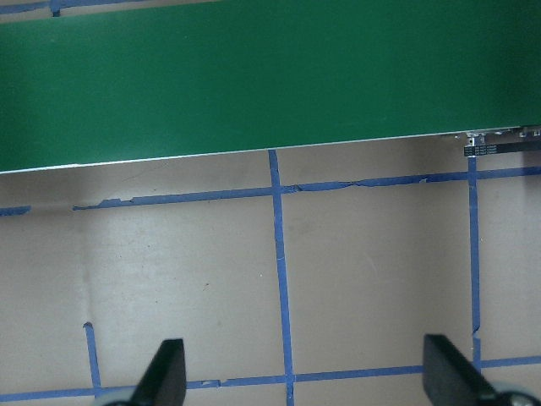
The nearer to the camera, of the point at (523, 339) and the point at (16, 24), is the point at (16, 24).
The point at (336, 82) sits 392 millimetres from the camera.
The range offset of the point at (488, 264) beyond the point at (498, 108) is 87 millimetres.
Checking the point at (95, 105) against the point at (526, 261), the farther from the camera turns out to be the point at (526, 261).
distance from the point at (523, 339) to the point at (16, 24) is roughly 681 millimetres
